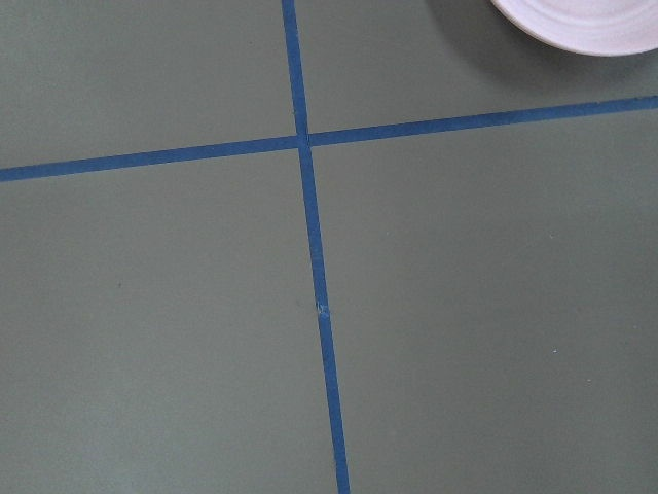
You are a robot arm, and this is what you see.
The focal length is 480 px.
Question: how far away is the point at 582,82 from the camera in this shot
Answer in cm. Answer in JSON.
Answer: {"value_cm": 37.2}

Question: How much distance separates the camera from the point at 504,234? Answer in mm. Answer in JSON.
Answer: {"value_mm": 382}

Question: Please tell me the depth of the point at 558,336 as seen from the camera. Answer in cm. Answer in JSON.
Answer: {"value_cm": 38.9}

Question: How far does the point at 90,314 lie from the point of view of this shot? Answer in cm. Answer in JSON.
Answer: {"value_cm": 38.4}

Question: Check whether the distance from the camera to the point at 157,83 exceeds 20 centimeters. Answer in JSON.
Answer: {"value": true}

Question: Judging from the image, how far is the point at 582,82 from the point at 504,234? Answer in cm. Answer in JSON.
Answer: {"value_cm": 13.1}

